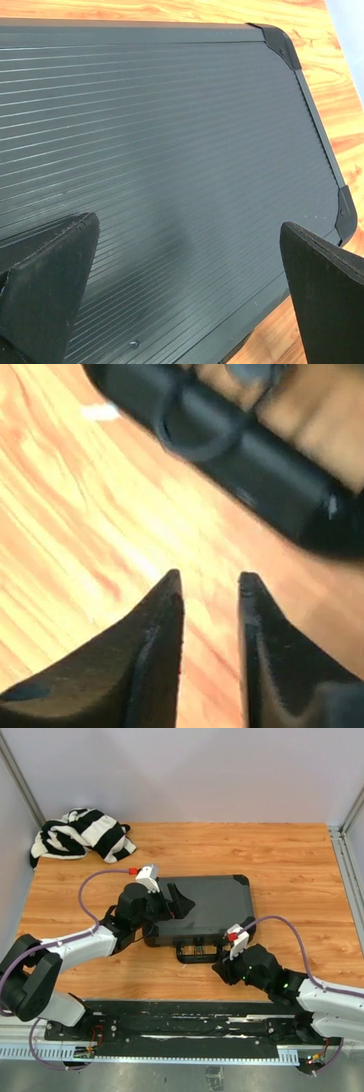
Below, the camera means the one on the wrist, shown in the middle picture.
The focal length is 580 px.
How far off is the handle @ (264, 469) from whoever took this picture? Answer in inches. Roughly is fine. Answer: ~7 inches
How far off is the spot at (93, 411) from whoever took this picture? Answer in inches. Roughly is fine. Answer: ~9 inches
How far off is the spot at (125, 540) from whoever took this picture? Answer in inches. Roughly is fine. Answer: ~8 inches
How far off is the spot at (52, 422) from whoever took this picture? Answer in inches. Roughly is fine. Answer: ~9 inches
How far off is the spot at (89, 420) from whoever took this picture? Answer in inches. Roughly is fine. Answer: ~9 inches
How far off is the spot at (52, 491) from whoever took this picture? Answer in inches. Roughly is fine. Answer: ~9 inches
